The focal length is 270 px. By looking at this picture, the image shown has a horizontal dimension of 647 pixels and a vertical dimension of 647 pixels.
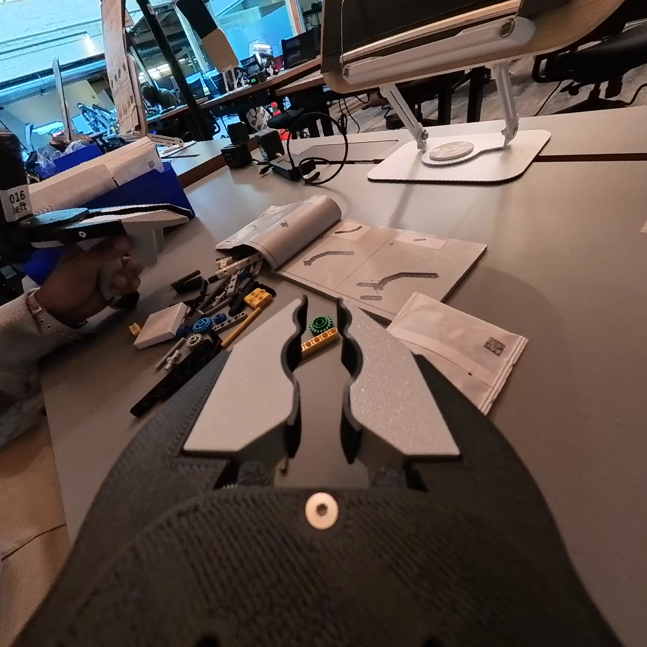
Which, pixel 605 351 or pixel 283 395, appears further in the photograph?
pixel 605 351

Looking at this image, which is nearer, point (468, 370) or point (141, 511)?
point (141, 511)

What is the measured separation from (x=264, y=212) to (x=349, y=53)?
0.776 feet

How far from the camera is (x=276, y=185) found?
0.566m

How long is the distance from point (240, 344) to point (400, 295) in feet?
0.587

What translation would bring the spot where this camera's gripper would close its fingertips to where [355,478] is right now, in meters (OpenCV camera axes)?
(0.018, 0.105, 0.006)

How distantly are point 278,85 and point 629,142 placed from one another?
2.585 m

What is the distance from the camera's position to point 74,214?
0.295 metres

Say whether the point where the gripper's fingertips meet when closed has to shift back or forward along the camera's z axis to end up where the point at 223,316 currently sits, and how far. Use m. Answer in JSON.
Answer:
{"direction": "forward", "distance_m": 0.138}

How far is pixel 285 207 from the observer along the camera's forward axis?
0.437 meters

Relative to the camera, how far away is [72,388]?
287mm

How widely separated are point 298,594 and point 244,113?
12.158 feet

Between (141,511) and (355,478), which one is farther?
(355,478)

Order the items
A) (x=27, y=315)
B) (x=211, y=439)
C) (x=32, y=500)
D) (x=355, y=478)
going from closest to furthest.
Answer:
(x=211, y=439)
(x=355, y=478)
(x=32, y=500)
(x=27, y=315)

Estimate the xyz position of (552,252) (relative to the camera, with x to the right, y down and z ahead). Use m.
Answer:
(0.199, -0.062, 0.235)

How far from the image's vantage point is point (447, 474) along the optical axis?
0.195 feet

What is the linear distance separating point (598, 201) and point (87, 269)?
0.542m

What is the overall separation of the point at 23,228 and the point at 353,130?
3855mm

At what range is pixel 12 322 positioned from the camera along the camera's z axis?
0.972 feet

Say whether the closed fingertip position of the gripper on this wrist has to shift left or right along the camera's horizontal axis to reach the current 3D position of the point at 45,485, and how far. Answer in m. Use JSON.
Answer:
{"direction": "left", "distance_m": 0.260}

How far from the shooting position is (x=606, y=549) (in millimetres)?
114

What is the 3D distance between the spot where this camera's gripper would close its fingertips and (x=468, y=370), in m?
0.105

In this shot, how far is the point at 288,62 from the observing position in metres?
2.859

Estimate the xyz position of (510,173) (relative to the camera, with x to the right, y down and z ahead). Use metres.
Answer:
(0.231, -0.185, 0.335)

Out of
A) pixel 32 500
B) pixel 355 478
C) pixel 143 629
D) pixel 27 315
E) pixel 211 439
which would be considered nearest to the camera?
pixel 143 629

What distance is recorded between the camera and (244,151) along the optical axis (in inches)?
28.77

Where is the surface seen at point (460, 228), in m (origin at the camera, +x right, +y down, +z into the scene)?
(0.148, -0.102, 0.294)
